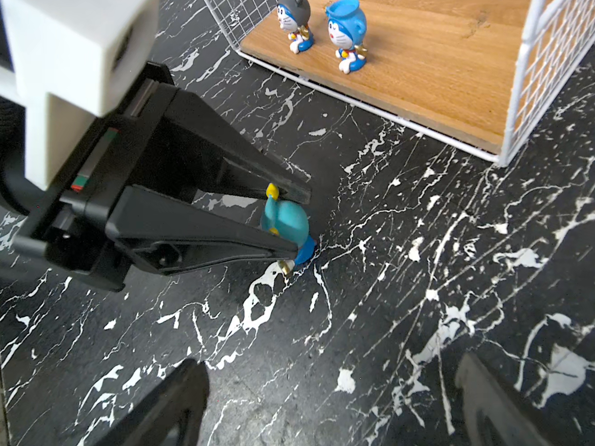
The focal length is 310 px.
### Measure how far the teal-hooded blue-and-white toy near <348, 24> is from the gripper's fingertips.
206 mm

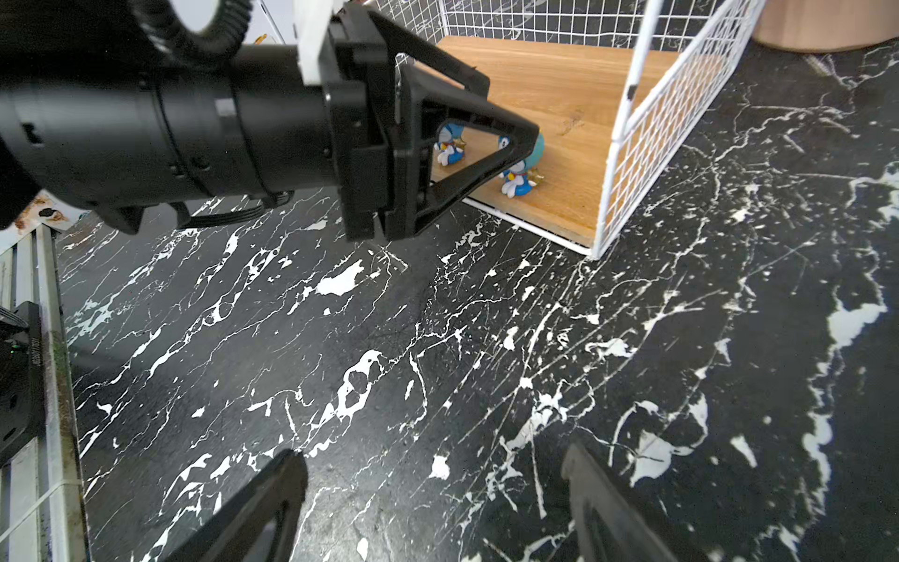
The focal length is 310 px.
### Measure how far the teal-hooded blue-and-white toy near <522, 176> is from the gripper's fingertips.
186 mm

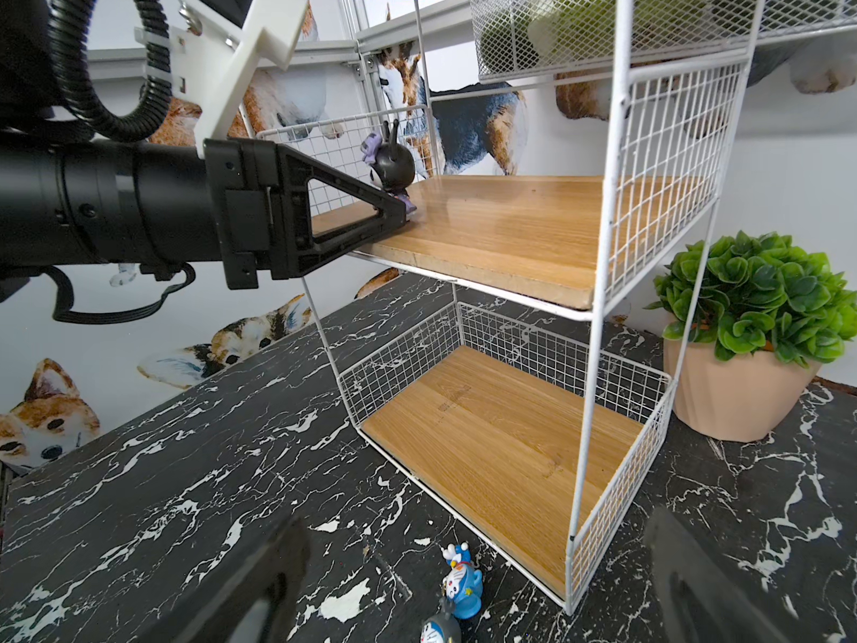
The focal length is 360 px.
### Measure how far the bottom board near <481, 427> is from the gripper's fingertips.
331 mm

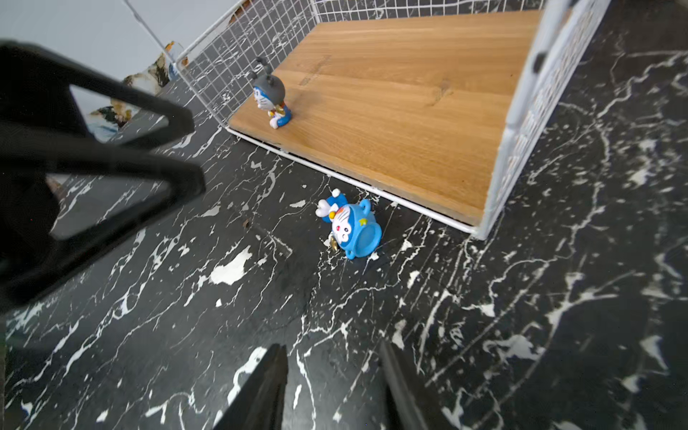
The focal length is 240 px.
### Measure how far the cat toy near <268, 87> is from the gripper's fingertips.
205 mm

